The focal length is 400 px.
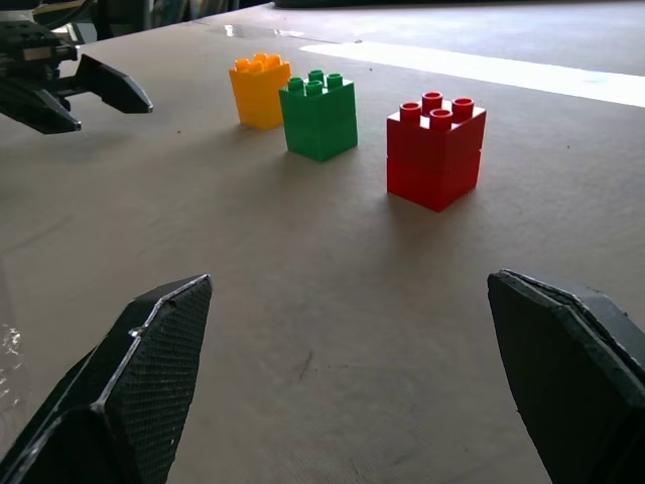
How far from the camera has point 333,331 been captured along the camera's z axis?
138 millimetres

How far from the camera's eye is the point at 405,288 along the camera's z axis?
5.89 inches

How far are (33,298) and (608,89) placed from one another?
0.358 m

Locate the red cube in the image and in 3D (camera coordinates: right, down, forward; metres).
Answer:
(433, 151), at (0.049, -0.037, 0.167)

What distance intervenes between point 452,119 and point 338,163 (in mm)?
80

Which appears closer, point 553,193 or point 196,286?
point 196,286

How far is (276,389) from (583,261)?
12.1 cm

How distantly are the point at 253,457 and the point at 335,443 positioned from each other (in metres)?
0.023

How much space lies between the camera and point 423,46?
1.298 ft

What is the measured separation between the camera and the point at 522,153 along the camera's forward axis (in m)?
0.214

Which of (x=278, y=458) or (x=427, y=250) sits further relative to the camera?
(x=427, y=250)

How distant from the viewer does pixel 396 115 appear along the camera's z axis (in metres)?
0.175

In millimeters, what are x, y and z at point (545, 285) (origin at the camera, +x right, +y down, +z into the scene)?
(45, 9, 79)

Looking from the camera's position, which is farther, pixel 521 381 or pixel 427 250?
pixel 427 250

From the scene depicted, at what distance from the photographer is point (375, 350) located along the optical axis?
0.430 ft

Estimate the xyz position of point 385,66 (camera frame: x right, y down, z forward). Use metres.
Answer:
(0.061, -0.157, 0.357)

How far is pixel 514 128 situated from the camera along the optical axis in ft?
0.778

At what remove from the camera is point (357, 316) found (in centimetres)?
14.2
